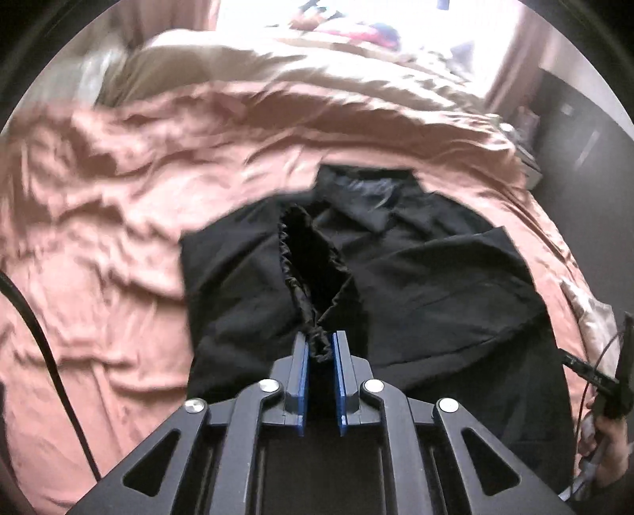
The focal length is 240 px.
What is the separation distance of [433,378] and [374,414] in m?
0.160

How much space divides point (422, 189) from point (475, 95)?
77.5 cm

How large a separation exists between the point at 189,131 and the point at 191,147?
7.0 cm

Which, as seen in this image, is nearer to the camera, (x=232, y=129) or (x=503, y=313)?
(x=503, y=313)

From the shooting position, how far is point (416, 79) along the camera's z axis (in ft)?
2.001

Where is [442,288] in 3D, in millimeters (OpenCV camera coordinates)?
(138, 17, 245)

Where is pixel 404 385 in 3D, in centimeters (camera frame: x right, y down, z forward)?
(7.2, 9.4, 17.9)

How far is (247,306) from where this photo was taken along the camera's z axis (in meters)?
0.199

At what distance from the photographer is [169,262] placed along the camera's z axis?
0.246 m

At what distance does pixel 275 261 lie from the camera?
220 millimetres

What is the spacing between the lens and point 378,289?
0.755ft

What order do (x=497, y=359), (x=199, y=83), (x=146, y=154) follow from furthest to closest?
(x=199, y=83)
(x=146, y=154)
(x=497, y=359)

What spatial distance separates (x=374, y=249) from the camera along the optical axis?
0.864 ft

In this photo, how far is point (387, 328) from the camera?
206mm

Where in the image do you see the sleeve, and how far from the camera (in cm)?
(312,269), 14.8 cm

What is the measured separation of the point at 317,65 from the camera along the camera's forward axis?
0.549 metres

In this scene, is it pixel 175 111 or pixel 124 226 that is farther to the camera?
pixel 175 111

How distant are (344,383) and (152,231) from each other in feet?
1.015
